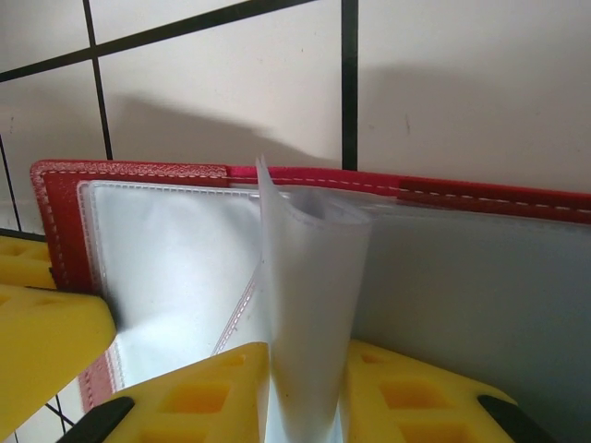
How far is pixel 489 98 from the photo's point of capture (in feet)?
0.22

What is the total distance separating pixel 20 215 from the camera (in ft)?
0.64

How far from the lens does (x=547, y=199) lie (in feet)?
0.21

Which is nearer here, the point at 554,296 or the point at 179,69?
the point at 554,296

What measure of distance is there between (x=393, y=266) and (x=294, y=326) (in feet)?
0.09

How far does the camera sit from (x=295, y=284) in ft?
0.26

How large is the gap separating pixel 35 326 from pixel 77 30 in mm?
105

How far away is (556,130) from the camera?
62mm

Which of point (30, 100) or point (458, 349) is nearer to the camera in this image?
point (458, 349)

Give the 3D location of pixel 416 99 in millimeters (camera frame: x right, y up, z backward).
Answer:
(25, 26, -74)

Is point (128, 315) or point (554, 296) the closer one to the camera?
point (554, 296)

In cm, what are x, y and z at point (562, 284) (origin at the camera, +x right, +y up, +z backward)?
(4.8, -1.1, -6.5)

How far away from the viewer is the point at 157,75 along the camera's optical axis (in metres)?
0.11

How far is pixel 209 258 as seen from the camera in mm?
99

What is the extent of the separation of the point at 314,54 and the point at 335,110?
0.01 metres

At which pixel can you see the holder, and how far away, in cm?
(166, 180), 9.7 cm

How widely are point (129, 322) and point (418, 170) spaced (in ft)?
0.33

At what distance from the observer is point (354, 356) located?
79 millimetres
